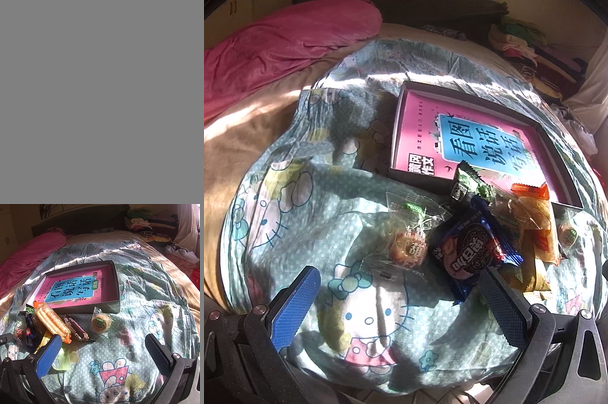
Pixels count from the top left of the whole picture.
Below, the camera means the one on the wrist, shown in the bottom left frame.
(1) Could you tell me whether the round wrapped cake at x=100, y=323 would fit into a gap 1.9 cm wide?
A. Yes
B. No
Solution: B. No
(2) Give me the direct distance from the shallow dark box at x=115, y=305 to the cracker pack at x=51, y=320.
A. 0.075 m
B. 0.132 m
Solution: B. 0.132 m
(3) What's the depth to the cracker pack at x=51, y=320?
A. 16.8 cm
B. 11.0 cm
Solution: A. 16.8 cm
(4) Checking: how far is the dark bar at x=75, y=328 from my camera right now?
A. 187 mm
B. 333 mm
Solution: A. 187 mm
